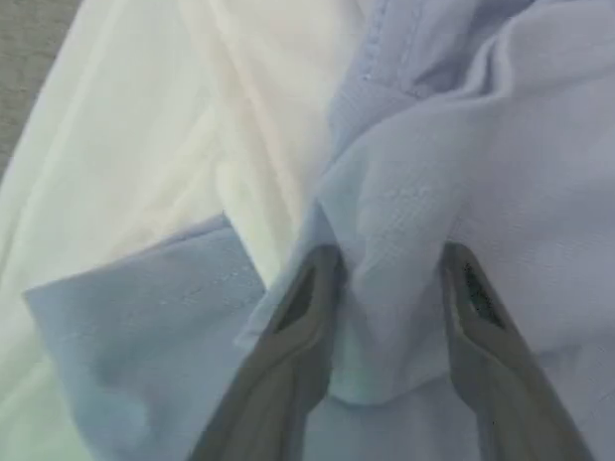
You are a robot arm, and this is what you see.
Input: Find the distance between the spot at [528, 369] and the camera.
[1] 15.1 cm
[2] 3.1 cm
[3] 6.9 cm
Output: 3
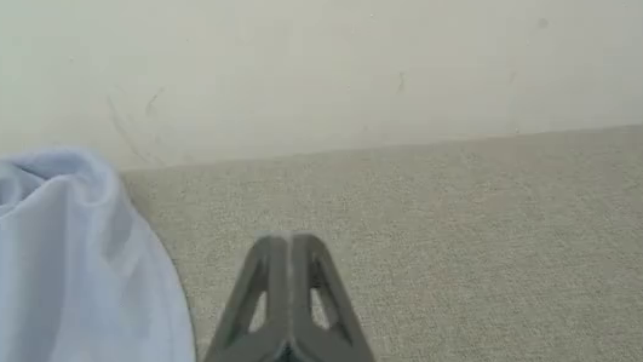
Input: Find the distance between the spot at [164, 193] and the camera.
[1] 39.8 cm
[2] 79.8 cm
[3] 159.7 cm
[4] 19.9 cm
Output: 1
